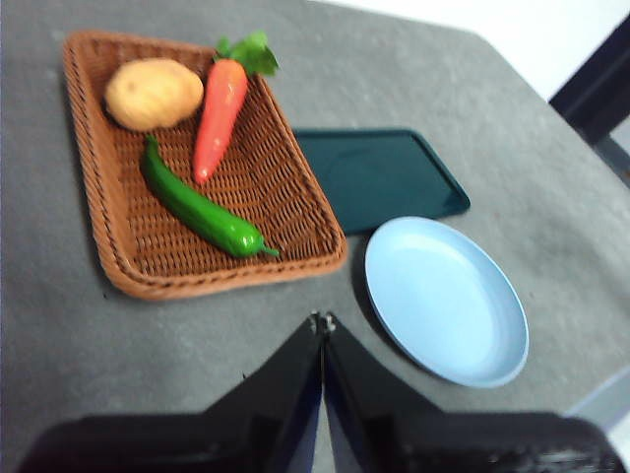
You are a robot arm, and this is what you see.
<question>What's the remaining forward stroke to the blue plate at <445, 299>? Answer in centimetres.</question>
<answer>~32.6 cm</answer>
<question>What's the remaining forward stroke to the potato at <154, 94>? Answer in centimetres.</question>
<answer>~30.8 cm</answer>
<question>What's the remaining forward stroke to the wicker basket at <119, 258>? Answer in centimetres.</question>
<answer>~16.0 cm</answer>
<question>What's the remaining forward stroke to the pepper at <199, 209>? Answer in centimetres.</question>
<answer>~24.8 cm</answer>
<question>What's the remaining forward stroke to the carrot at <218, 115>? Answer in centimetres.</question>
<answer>~33.8 cm</answer>
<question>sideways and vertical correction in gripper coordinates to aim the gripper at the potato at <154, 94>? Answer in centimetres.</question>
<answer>Left: 15.1 cm / up: 5.1 cm</answer>
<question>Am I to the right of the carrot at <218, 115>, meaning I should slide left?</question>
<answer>Yep</answer>
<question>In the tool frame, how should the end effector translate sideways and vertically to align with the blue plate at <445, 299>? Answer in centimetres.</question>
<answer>Right: 13.6 cm / down: 16.6 cm</answer>
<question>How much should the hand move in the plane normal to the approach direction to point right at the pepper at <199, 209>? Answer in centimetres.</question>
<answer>Left: 10.4 cm / down: 3.9 cm</answer>
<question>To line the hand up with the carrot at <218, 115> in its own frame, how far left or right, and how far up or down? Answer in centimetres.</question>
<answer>Left: 10.2 cm / up: 3.0 cm</answer>
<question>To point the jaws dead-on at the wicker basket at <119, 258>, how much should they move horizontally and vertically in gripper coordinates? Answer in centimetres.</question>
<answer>Left: 13.5 cm / down: 4.6 cm</answer>
